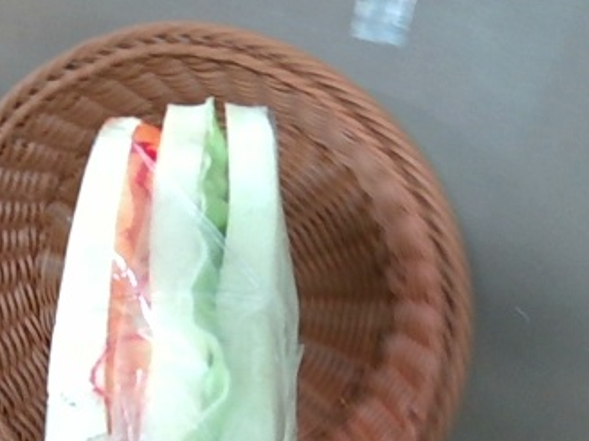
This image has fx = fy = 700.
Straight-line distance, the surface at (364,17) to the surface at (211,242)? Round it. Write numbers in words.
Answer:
ten inches
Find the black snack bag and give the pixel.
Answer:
no black snack bag visible
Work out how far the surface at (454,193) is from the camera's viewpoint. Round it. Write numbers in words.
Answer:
fifteen inches
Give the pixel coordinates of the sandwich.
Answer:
(168,402)
